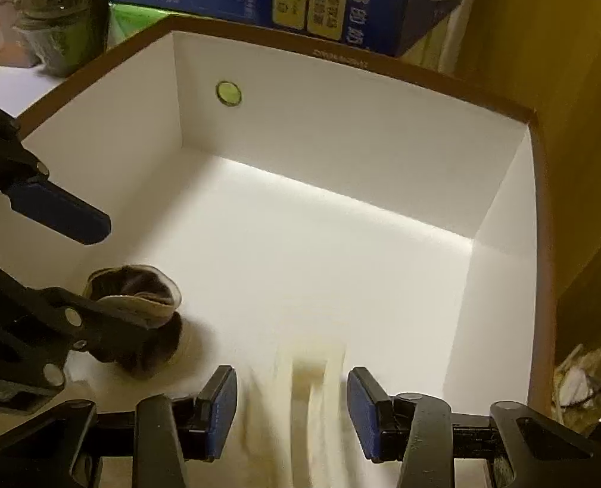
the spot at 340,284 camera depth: 0.280 meters
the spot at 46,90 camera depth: 0.419 meters
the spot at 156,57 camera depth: 0.273 meters
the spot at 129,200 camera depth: 0.305 meters
